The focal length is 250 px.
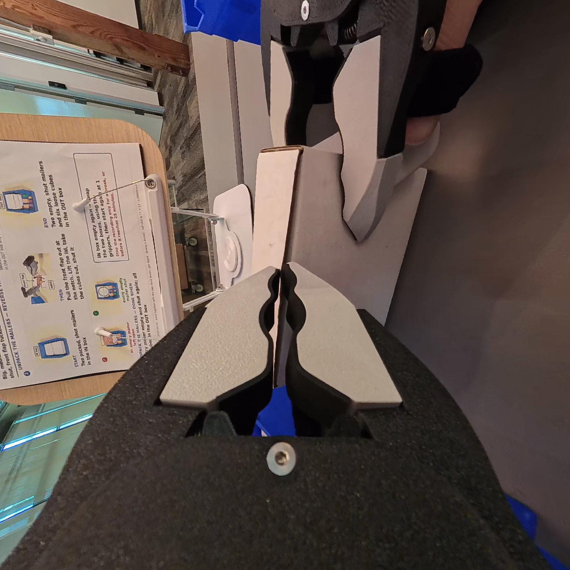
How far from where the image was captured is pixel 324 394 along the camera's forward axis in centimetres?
6.6

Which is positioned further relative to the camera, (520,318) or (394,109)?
(520,318)

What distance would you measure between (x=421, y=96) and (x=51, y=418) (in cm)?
652.3

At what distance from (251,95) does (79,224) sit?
278mm

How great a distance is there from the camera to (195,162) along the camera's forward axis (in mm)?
2754

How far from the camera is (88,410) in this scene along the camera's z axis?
178.96 inches

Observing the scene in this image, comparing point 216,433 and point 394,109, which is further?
point 394,109

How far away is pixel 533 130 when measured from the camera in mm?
131

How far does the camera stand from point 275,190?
142mm

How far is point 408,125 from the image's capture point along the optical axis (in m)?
0.115

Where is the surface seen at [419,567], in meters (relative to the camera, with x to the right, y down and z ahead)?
(0.020, 0.043, 0.038)

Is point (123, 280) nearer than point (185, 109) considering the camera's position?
Yes

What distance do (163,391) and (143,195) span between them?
0.306 metres

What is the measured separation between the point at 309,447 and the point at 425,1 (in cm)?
12.9

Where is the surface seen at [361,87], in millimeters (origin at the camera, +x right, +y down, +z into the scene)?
(31, -81, 102)

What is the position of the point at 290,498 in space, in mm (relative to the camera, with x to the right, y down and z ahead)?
(1, 38, 44)

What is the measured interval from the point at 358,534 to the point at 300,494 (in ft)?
0.034

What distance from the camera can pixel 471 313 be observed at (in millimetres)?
167

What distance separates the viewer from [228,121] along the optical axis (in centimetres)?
41.1

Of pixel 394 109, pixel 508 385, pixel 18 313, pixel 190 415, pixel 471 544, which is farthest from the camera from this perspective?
pixel 18 313

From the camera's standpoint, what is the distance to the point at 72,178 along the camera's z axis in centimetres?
28.8

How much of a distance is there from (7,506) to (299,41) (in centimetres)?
512.4

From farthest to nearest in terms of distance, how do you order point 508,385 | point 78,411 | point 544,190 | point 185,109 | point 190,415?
point 78,411 → point 185,109 → point 508,385 → point 544,190 → point 190,415
